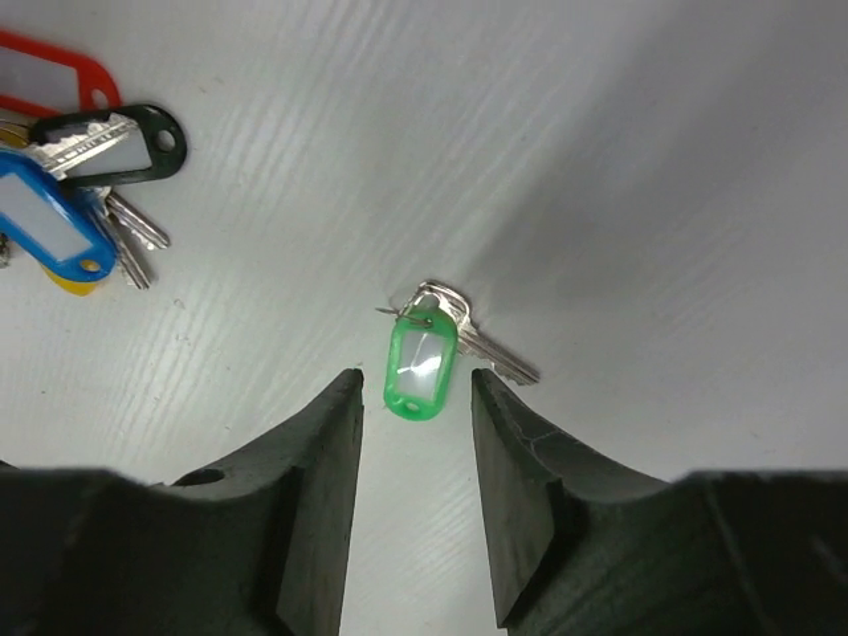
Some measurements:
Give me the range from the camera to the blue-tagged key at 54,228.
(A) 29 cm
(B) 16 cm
B

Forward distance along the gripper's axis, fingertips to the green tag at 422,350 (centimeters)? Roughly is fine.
2 cm.

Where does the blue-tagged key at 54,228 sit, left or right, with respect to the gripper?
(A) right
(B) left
B

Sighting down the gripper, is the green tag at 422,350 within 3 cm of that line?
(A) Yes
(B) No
A

